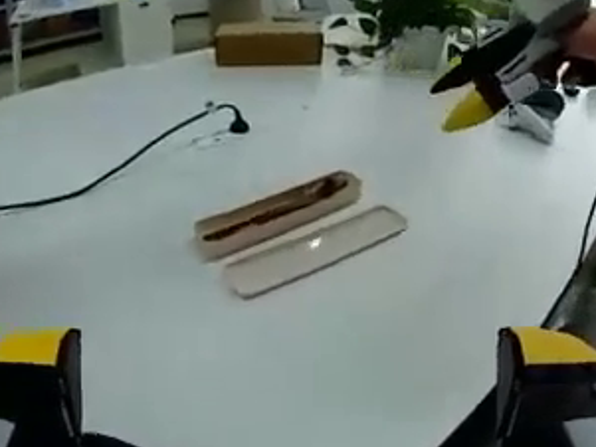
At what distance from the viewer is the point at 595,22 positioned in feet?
0.878

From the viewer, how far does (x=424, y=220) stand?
0.555 m

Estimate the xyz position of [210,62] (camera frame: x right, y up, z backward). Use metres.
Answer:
(-0.251, 0.448, -1.101)

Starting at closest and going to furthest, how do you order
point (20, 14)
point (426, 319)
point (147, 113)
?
point (426, 319)
point (147, 113)
point (20, 14)

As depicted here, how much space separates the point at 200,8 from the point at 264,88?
147.32 inches

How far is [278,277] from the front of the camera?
1.552ft

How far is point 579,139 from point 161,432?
920 mm

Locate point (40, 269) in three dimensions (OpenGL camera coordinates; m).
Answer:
(-0.322, -0.073, -0.457)

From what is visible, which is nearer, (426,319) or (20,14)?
(426,319)

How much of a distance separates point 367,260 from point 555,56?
12.20 inches

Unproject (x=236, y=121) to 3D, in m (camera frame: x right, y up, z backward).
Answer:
(-0.117, 0.190, -0.768)

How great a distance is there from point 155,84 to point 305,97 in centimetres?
39.4

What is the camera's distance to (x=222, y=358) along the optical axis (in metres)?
0.387

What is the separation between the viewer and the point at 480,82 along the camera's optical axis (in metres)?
0.337

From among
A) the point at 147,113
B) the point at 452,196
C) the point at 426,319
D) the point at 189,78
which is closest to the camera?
the point at 426,319

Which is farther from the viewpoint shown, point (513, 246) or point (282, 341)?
point (513, 246)

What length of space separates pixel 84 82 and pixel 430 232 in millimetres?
965

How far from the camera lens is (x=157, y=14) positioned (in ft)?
8.177

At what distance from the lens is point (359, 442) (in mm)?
321

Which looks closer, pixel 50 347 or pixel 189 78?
pixel 50 347

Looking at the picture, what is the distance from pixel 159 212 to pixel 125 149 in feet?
0.709

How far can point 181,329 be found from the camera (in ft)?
1.354

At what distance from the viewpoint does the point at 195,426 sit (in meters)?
0.329
